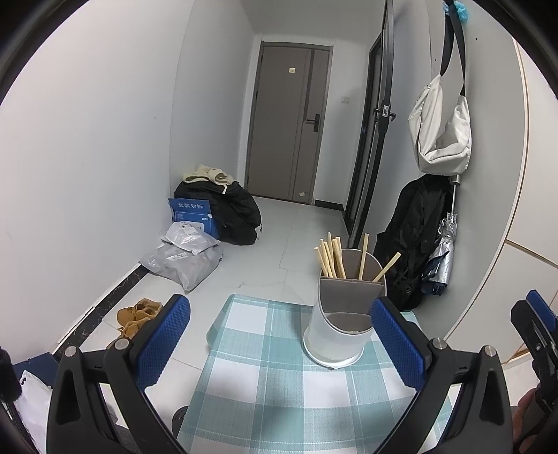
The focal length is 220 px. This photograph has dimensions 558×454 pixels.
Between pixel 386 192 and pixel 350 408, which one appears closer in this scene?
pixel 350 408

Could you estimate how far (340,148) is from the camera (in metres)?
2.228

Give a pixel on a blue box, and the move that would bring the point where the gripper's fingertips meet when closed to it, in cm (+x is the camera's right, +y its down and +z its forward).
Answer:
(191, 217), offset (-53.8, -16.8, 113.0)

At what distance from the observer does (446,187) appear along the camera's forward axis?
455mm

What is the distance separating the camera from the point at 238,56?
1565 millimetres

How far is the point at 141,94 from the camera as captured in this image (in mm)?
698

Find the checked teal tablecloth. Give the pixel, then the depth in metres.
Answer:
(264, 384), 0.277 metres

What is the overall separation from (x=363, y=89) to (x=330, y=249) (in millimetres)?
2445

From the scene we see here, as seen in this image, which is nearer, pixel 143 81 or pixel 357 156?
pixel 143 81

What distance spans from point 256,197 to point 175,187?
1411 millimetres

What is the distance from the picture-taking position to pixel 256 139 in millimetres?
2363

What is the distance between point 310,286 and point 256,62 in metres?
2.455

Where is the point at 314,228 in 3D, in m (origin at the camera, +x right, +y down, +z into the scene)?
(0.325, -0.087, 1.938)

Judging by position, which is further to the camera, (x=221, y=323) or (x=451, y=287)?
(x=451, y=287)

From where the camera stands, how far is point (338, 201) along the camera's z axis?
8.255 feet

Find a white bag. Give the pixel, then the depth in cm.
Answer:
(429, 129), 40.7 cm

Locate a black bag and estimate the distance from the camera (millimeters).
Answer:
(233, 213), 1325 millimeters

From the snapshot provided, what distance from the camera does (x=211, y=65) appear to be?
1.206 meters

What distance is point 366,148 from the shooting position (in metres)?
1.846

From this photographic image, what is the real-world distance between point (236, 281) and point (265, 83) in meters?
2.223

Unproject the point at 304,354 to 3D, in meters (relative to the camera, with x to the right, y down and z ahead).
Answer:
(0.047, 0.205, 0.339)
